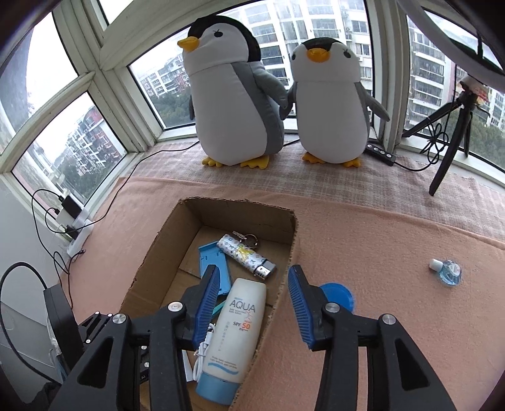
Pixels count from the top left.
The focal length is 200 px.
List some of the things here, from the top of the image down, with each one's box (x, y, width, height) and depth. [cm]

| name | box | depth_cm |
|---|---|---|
| penguin plush toy | [178, 15, 110, 154] | 27.5 |
| penguin plush toy | [280, 37, 109, 130] | 22.3 |
| cardboard box | [121, 197, 175, 214] | 25.5 |
| metal key ring | [232, 231, 26, 18] | 25.7 |
| patterned lighter | [217, 235, 59, 44] | 22.3 |
| white sunscreen bottle | [196, 278, 70, 127] | 15.7 |
| blue round lid | [320, 283, 34, 29] | 18.5 |
| white charging cable | [193, 323, 22, 59] | 17.2 |

